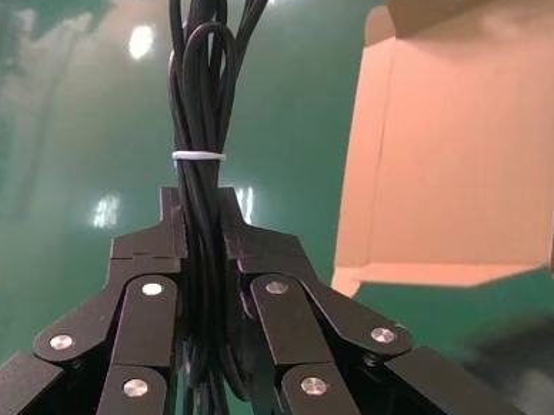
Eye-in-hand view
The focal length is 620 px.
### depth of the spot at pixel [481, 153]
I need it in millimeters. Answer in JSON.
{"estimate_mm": 499}

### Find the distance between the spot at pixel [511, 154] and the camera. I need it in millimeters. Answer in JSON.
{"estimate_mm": 484}

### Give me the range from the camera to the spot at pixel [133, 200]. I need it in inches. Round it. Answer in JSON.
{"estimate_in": 81}

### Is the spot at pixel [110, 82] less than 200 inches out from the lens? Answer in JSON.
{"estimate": true}

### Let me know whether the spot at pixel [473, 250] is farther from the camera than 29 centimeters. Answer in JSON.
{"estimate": true}

